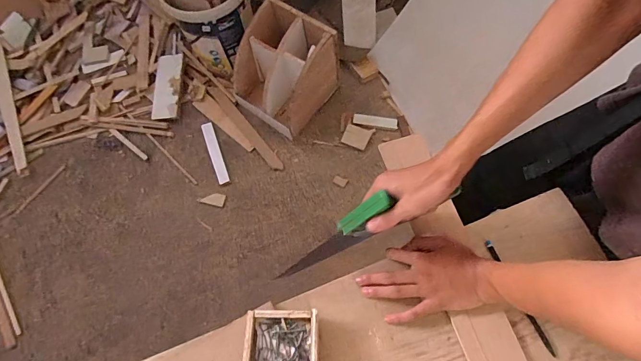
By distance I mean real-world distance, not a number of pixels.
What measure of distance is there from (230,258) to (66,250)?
1.976 feet

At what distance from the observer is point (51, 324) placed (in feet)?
4.043

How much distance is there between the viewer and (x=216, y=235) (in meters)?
1.338

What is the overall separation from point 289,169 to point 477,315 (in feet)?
3.264

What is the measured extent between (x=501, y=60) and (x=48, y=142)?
1848 millimetres

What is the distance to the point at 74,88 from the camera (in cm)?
148.4

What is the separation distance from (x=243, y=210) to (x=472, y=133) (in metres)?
1.067

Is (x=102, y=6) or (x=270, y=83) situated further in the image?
(x=102, y=6)

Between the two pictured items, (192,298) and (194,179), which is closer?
(192,298)

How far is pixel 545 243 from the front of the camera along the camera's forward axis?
21.17 inches

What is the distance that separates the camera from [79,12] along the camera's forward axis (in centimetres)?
157.6

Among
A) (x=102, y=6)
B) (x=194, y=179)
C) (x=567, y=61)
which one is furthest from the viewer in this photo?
(x=102, y=6)

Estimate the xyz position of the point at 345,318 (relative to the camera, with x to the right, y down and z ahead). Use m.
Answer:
(0.036, 0.197, 0.521)

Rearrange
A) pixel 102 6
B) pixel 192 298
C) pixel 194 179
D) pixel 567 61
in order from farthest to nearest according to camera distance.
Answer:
pixel 102 6
pixel 194 179
pixel 192 298
pixel 567 61

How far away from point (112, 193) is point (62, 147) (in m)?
0.281

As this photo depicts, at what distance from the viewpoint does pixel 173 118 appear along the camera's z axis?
4.796 feet

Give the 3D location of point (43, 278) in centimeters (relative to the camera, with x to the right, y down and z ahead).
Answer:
(-98.0, 34.6, 128.9)

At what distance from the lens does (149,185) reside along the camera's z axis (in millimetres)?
1397

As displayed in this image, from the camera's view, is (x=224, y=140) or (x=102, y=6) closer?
(x=224, y=140)

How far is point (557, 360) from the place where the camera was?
485mm

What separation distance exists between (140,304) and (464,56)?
155.6cm

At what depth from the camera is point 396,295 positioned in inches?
19.90

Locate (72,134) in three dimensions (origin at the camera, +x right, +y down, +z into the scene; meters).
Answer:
(-0.975, -0.182, 1.432)
